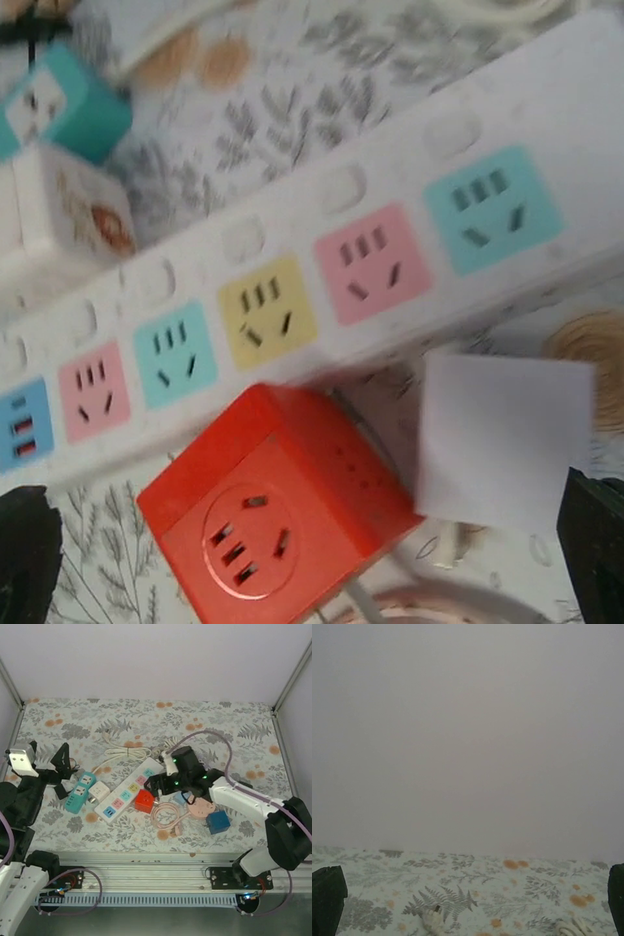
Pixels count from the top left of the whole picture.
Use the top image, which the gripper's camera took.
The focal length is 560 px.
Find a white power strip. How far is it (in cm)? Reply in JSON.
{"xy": [302, 247], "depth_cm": 20.1}
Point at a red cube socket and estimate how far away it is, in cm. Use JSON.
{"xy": [249, 520], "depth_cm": 15.6}
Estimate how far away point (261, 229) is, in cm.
21.0
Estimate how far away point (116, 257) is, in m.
0.249
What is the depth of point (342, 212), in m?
0.198
